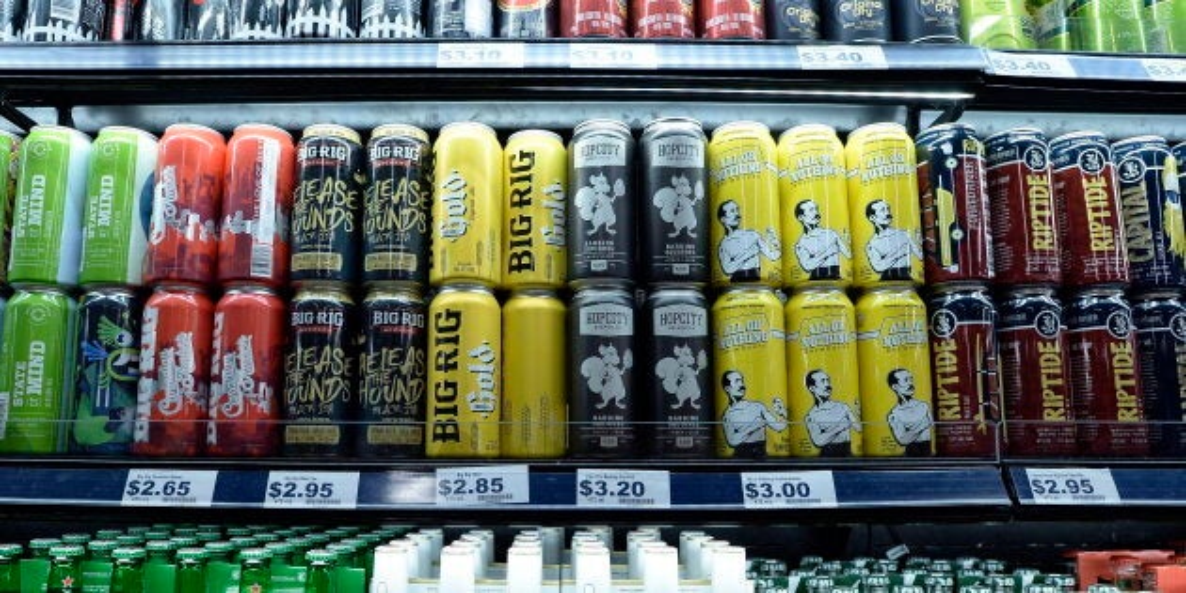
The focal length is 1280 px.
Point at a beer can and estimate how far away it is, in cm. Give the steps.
Position in the image: (464, 373)
Endpoints: (464, 456), (465, 285)
Apparent size = sqrt((465 - 464)**2 + (456 - 285)**2) = 171 px
Actual size ~ 15.8 cm
Depth = focal length * actual size / apparent size = 1280 * 15.8 / 171 = 118.3 cm
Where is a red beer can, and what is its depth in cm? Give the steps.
Position in the image: (247, 373)
Endpoints: (241, 456), (253, 287)
Apparent size = sqrt((253 - 241)**2 + (456 - 287)**2) = 169 px
Actual size ~ 15.8 cm
Depth = focal length * actual size / apparent size = 1280 * 15.8 / 169 = 119.7 cm
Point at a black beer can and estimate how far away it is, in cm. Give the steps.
Position in the image: (601, 371)
Endpoints: (601, 283), (603, 456)
Apparent size = sqrt((603 - 601)**2 + (456 - 283)**2) = 173 px
Actual size ~ 16.0 cm
Depth = focal length * actual size / apparent size = 1280 * 16.0 / 173 = 118.4 cm
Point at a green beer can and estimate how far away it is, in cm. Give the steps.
Position in the image: (49, 208)
Endpoints: (40, 283), (59, 127)
Apparent size = sqrt((59 - 40)**2 + (283 - 127)**2) = 157 px
Actual size ~ 14.9 cm
Depth = focal length * actual size / apparent size = 1280 * 14.9 / 157 = 121.5 cm
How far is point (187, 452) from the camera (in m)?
1.170
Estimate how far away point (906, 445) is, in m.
1.194
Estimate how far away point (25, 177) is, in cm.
121.8
